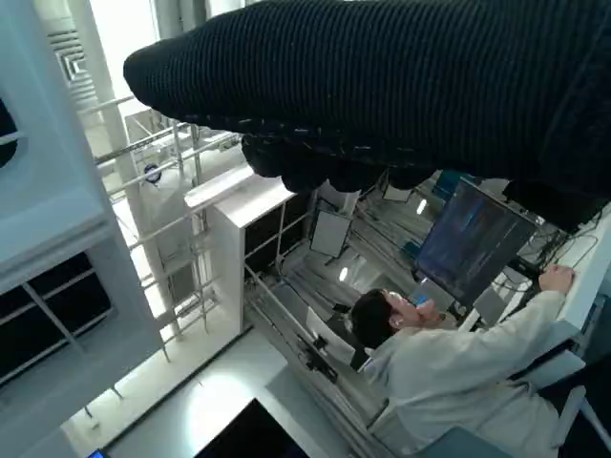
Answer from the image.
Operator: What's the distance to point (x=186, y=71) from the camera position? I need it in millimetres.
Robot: 86
